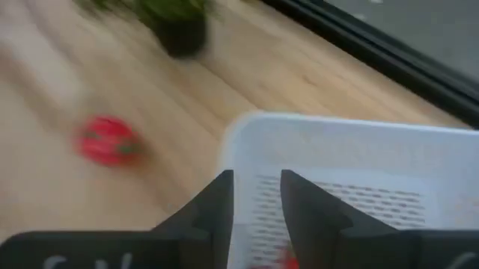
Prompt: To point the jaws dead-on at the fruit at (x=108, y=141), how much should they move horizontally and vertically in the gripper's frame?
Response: Left: 5.0 in, then down: 1.0 in.

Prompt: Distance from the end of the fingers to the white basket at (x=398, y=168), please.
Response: Approximately 7.3 in.

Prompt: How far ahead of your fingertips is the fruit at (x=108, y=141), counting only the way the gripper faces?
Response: Approximately 4.3 in.

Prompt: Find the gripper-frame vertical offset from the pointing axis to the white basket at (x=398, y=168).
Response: Down: 2.1 in.

